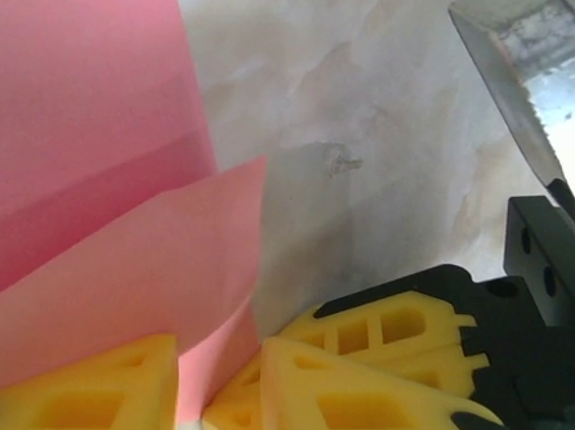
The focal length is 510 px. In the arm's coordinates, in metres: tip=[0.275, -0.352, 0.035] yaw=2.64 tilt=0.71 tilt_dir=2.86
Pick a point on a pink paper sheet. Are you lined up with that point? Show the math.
Pink paper sheet: pixel (174, 265)
Where the gripper would land if it went straight down: (182, 329)
Gap right in the picture ≈ -0.001 m
Gap up in the picture ≈ 0.014 m
Picture right, in the arm's axes = (cos(yaw), sin(yaw)) = (cos(2.64), sin(2.64)) = (-0.877, 0.481)
Picture up, in the arm's axes = (-sin(yaw), cos(yaw)) = (-0.481, -0.877)
Move = gap right * picture right + gap up * picture up = -0.001 * (-0.877, 0.481) + 0.014 * (-0.481, -0.877) = (-0.006, -0.013) m
Goal = tip + move = (0.275, -0.352) + (-0.006, -0.013) = (0.269, -0.365) m
Length of the move = sqrt((-0.006)^2 + (-0.013)^2) = 0.014 m
Lined up (within 0.02 m)? 0.014 < 0.02, so yes
